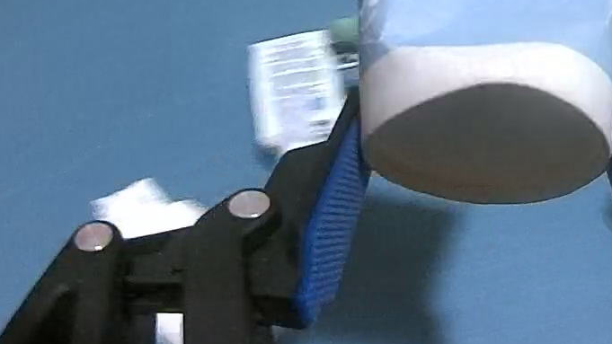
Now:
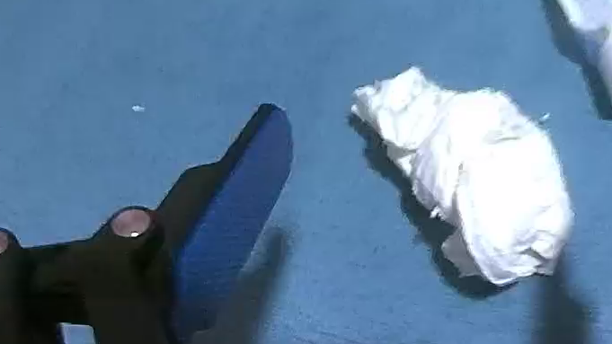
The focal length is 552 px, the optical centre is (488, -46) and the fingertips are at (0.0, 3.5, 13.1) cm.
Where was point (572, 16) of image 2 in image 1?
[267, 130]
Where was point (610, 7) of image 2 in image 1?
[301, 120]
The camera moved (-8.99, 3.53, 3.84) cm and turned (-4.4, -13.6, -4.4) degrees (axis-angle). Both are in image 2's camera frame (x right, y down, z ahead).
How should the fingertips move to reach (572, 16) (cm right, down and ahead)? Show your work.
In image 1: (267, 130)
Lens distortion: too large to triangulate
Depth ≈ 23.5 cm
Right of the camera = (x - centre x) · depth / focal length = (572 - 488) · 23.5 / 552 = 3.6 cm
Down from the camera = (y - centre y) · depth / focal length = (16 - (-46)) · 23.5 / 552 = 2.6 cm
Offset = (right, down, depth) - fingertips = (3.6, 2.6, 23.5) - (0.0, 3.5, 13.1) = (3.6, -0.9, 10.4) cm
Between the fingers? no
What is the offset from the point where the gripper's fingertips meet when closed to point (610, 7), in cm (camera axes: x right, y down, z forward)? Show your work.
In image 1: (301, 120)
Lens distortion: too large to triangulate
Depth ≈ 24.6 cm
Right of the camera ≈ 5.6 cm
Down from the camera ≈ 2.4 cm
Offset = (right, down, depth) - fingertips = (5.6, 2.4, 24.6) - (0.0, 3.5, 13.1) = (5.6, -1.1, 11.5) cm
Between the fingers? no
